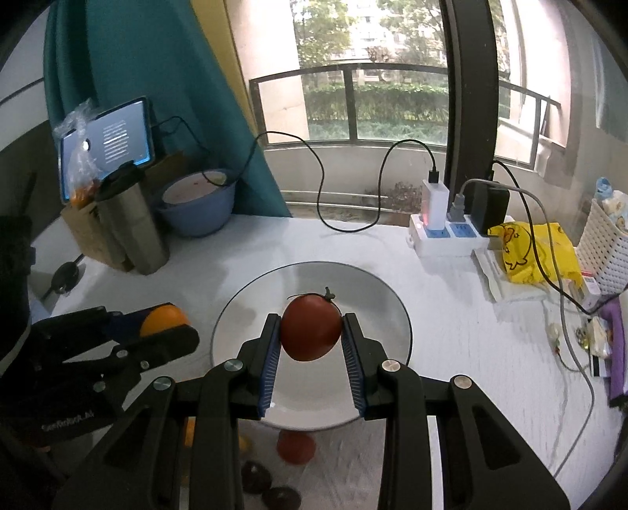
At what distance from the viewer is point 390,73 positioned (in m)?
1.27

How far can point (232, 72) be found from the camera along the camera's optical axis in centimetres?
25.3

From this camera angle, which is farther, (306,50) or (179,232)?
(306,50)

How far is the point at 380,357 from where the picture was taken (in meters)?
0.08

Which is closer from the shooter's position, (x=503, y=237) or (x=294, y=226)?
(x=503, y=237)

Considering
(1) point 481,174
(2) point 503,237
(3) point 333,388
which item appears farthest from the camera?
(1) point 481,174

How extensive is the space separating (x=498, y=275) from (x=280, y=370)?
10.17 inches

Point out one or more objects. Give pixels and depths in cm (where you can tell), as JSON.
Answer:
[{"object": "blue bowl", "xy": [198, 208], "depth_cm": 33.4}, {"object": "red tomato", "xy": [311, 328], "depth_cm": 10.6}, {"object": "yellow bag", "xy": [538, 255]}, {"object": "steel tumbler", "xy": [134, 228], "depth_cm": 27.7}, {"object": "brown paper bag", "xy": [88, 235]}, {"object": "white basket", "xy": [605, 243]}]

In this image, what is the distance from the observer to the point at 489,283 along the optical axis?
0.717ft

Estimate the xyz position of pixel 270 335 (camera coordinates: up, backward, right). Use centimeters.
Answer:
(-3.4, -9.9, -1.7)

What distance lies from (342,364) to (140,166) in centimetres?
49.2

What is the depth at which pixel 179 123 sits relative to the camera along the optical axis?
1.359 ft

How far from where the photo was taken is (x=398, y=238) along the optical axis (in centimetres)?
33.5

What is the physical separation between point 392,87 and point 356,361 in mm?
1849

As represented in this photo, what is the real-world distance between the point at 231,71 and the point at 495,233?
41.2cm

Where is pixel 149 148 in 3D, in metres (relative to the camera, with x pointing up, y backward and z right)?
(0.218, -0.374, -0.326)

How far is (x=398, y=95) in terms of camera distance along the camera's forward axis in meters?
1.36

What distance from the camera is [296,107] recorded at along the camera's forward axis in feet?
5.56
